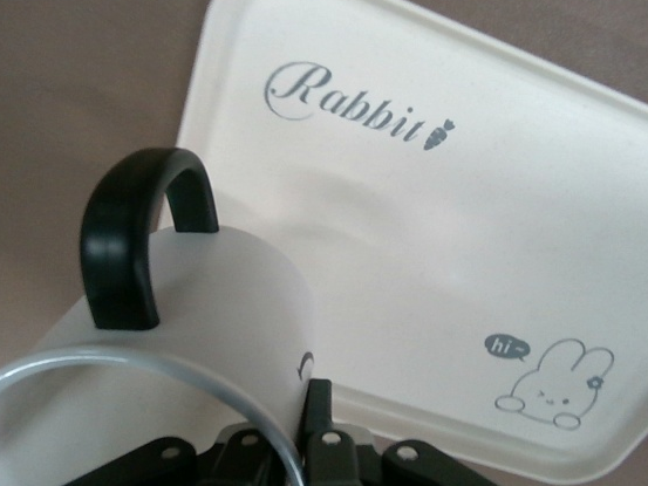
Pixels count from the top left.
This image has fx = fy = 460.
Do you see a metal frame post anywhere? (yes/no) no
Taking the spot at (325,14) as the closer one, how much farther is the spot at (516,365)? Answer in m. approximately 0.070 meters
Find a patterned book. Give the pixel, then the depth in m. patterned book not found
Out of the spot at (181,105) and the cup at (175,350), which one is the farther away? the spot at (181,105)
